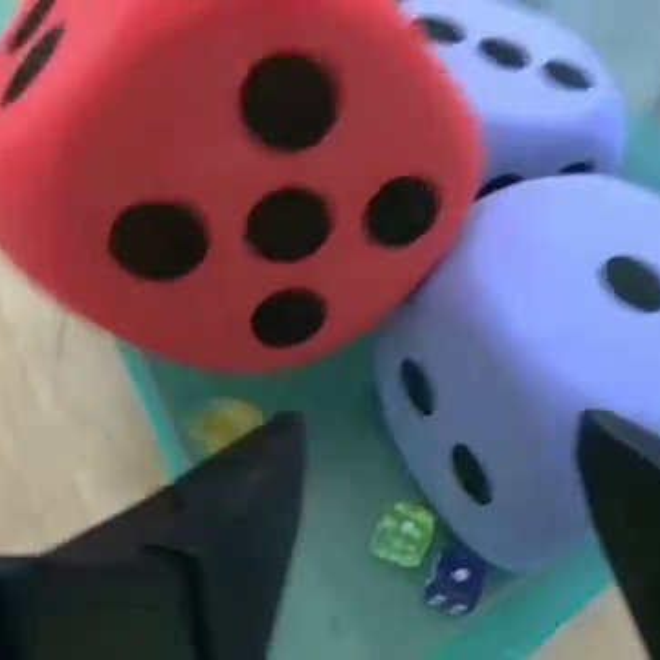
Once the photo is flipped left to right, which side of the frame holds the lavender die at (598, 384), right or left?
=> left
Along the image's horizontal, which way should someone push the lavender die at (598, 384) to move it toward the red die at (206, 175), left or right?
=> left
